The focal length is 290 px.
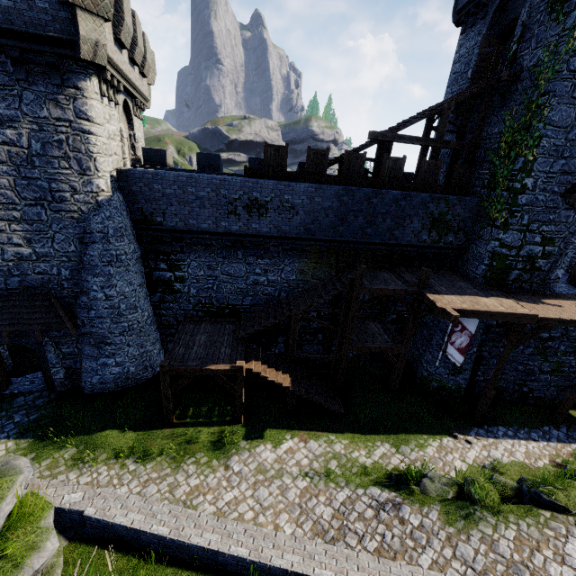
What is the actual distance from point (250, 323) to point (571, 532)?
500 inches

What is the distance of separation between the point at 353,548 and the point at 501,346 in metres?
12.0

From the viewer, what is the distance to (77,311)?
42.7ft

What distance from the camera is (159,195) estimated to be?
13375 millimetres

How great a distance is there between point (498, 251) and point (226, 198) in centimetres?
1324

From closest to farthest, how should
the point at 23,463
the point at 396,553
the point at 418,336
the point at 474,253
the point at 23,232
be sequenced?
the point at 23,463 → the point at 396,553 → the point at 23,232 → the point at 474,253 → the point at 418,336

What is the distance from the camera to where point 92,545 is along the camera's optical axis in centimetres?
536

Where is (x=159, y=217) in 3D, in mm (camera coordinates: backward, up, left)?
(-13750, 3373, 6123)

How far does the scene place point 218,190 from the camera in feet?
44.3

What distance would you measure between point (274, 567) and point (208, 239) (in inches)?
494

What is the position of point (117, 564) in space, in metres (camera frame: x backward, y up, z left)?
(-5.13, -4.93, 3.04)

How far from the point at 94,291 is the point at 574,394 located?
22448mm

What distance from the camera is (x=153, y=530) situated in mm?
5238

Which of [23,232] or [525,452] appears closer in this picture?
[23,232]

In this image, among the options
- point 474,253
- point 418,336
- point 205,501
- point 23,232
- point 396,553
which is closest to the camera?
point 396,553

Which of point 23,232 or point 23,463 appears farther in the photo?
point 23,232

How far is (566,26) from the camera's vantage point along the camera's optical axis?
36.0 ft

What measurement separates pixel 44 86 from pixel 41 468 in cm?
1376

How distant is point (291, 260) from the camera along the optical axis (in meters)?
15.7

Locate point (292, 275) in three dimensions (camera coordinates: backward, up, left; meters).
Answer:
(-16.08, 0.68, -0.23)

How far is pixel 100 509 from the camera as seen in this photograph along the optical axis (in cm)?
547

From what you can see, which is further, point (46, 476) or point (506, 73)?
point (506, 73)

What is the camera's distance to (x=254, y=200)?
1384 cm
